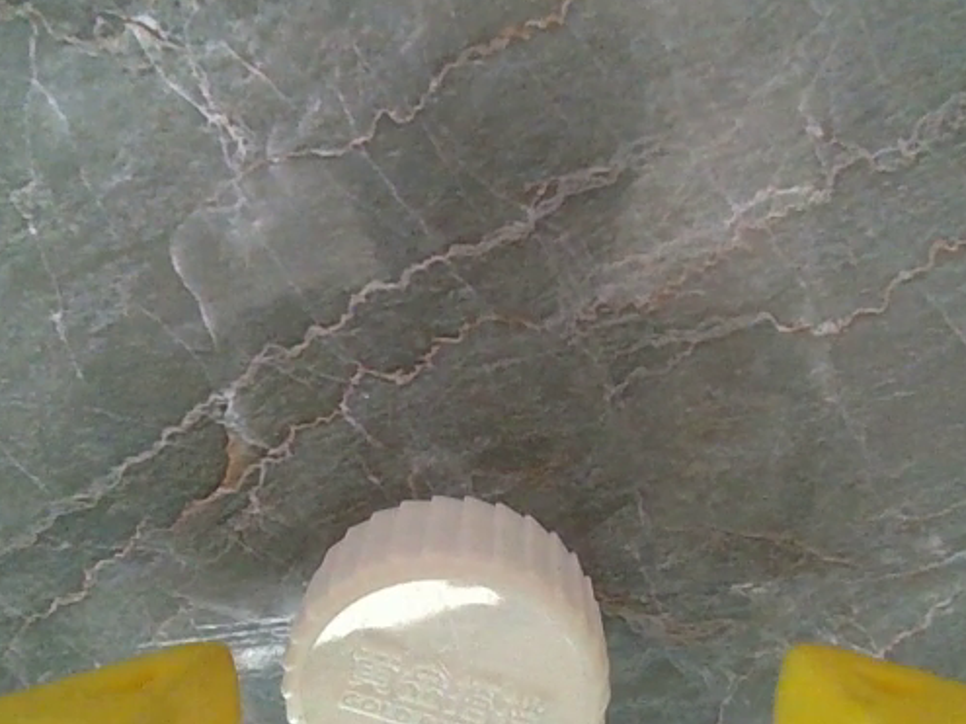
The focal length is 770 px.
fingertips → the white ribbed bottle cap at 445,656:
0.9 cm
